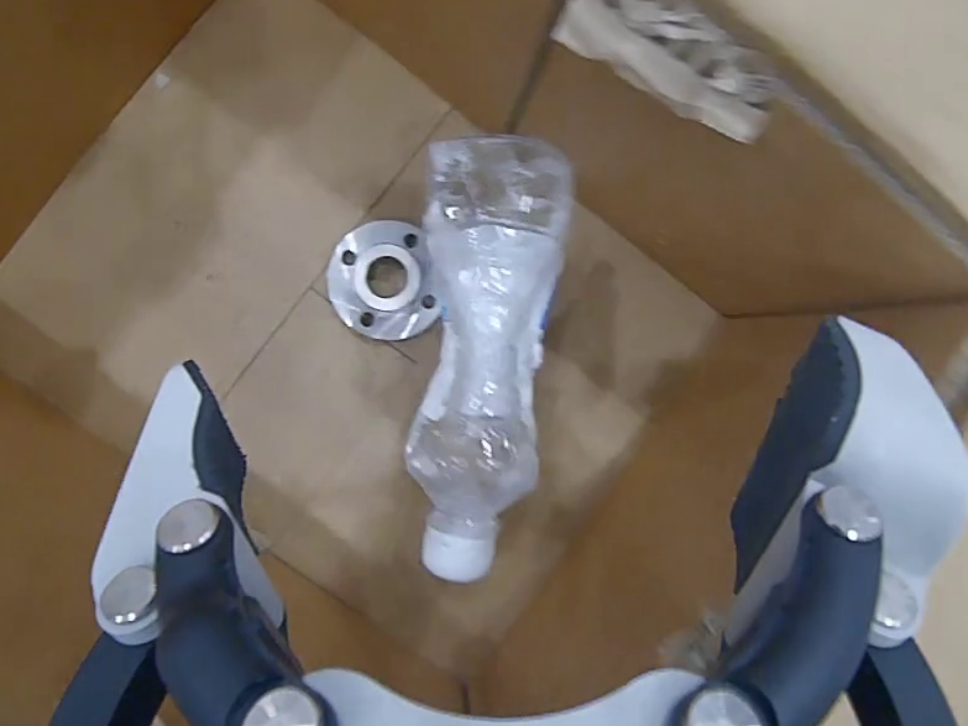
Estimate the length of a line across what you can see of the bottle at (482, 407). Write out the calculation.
Physical span ≈ 18.7 cm
Edges: (469, 580), (504, 136)
Apparent span = sqrt((504 - 469)^2 + (580 - 136)^2) = 445 px
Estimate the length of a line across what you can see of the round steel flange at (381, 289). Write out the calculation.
Physical span ≈ 5.7 cm
Edges: (366, 222), (393, 339)
Apparent span = sqrt((393 - 366)^2 + (339 - 222)^2) = 120 px
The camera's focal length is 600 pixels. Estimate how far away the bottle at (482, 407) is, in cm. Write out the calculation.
Distance from the camera = focal length * physical span / apparent span = 600 * 18.7 / 445 = 25.2 cm
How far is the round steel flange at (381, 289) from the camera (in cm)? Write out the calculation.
Distance from the camera = focal length * physical span / apparent span = 600 * 5.7 / 120 = 28.5 cm
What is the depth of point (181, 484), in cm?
9.2
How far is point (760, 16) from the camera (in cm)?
14.4
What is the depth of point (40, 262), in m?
0.269
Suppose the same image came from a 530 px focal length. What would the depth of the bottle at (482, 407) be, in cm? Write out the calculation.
Distance from the camera = focal length * physical span / apparent span = 530 * 18.7 / 445 = 22.3 cm
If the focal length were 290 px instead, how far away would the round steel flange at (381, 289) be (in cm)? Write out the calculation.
Distance from the camera = focal length * physical span / apparent span = 290 * 5.7 / 120 = 13.8 cm
